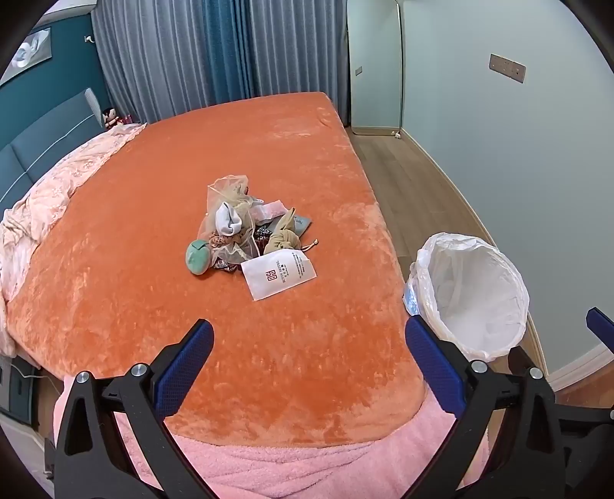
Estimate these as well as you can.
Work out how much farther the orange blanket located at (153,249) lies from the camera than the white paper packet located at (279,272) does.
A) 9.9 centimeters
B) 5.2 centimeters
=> A) 9.9 centimeters
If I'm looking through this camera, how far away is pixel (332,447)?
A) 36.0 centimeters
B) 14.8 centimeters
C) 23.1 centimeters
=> C) 23.1 centimeters
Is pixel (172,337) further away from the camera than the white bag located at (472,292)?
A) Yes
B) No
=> B) No
